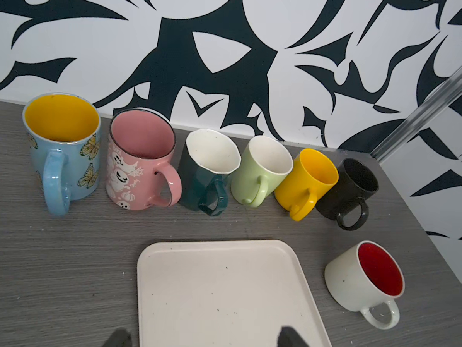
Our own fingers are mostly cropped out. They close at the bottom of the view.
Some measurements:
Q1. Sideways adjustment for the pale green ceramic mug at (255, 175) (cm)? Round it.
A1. Right 9 centimetres.

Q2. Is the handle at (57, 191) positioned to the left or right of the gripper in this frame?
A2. Left.

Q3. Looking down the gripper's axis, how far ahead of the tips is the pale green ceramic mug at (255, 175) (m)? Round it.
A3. About 0.33 metres.

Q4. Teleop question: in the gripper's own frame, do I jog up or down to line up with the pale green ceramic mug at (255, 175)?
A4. Down.

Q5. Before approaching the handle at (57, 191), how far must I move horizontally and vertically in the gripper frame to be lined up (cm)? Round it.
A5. Left 16 centimetres, down 4 centimetres.

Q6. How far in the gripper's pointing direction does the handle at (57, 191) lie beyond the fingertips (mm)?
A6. About 203 millimetres.

